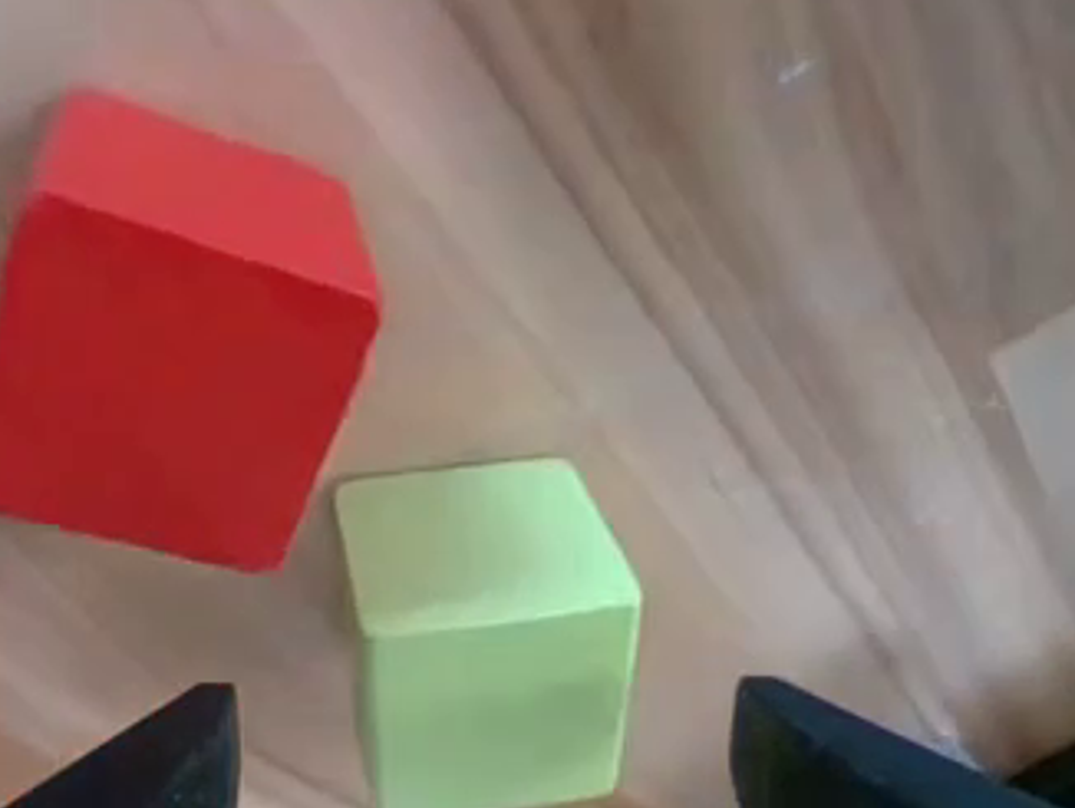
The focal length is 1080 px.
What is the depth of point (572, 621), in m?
0.108
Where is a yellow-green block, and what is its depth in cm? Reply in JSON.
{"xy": [496, 588], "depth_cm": 11.1}
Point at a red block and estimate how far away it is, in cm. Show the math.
Position in the image: (189, 311)
Endpoints: (6, 289), (347, 402)
Size in the image = √((347 - 6)² + (402 - 289)²) = 359 px
Actual size ≈ 2.8 cm
Depth = focal length · actual size / size in the image = 1080 · 2.8 / 359 = 8.4 cm
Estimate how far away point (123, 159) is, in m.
0.089
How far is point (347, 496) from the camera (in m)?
0.130
